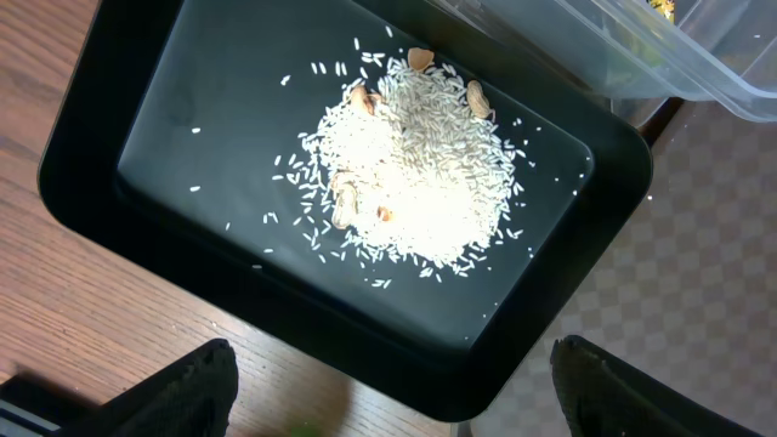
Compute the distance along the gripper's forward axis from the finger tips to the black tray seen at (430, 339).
Estimated 5 in.
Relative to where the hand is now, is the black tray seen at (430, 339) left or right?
I'm going with right.
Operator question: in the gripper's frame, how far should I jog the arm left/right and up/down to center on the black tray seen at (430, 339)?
Move the gripper 1 in right and 4 in down.
